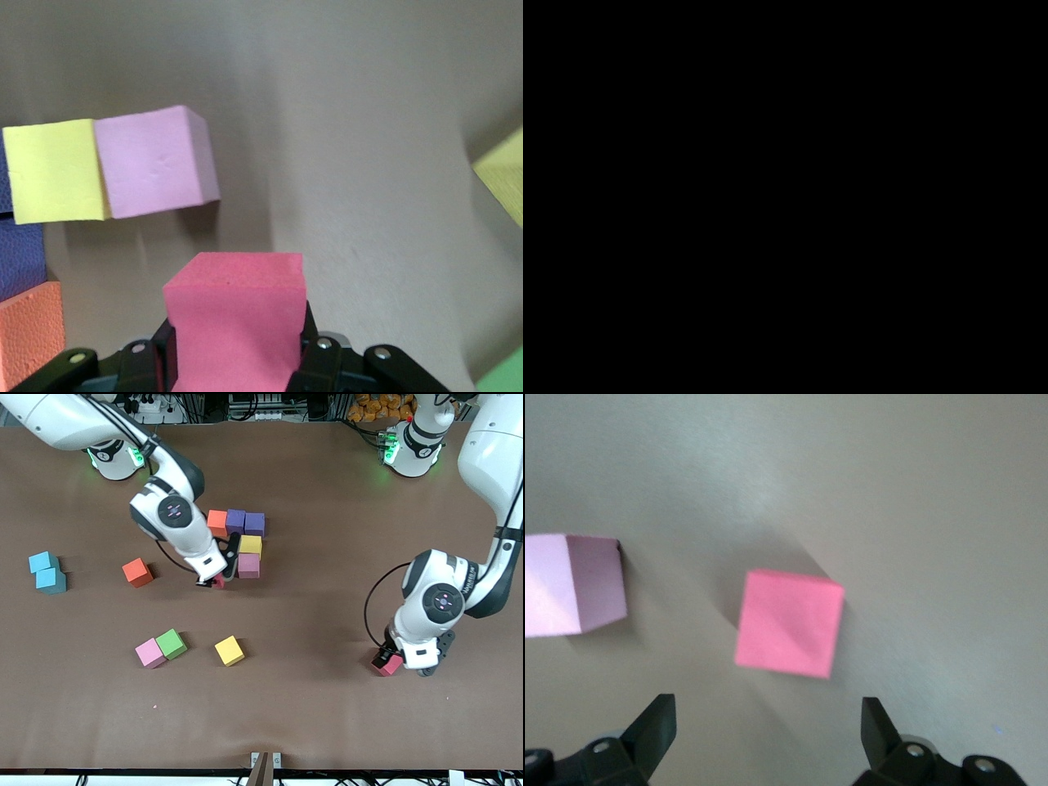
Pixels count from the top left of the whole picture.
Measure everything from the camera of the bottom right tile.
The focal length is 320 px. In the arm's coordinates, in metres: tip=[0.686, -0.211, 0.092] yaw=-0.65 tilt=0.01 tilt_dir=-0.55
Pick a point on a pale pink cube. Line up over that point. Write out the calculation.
Pale pink cube: at (566, 584)
Spot straight below the gripper: (776, 659)
Offset right in the picture ≈ -0.128 m
Offset up in the picture ≈ 0.067 m
Picture right, in the arm's axes = (cos(yaw), sin(yaw)) = (cos(-0.65), sin(-0.65)) = (0.796, -0.605)
Picture up, in the arm's axes = (-sin(yaw), cos(yaw)) = (0.605, 0.796)
Move = offset right · picture right + offset up · picture up = -0.128 · (0.796, -0.605) + 0.067 · (0.605, 0.796) = (-0.061, 0.131) m
Target = tip + move = (0.686, -0.211) + (-0.061, 0.131) = (0.625, -0.080) m
Distance to move = √((-0.061)² + 0.131²) = 0.145 m
Lined up already (within 0.02 m)? 0.145 ≥ 0.02, so no
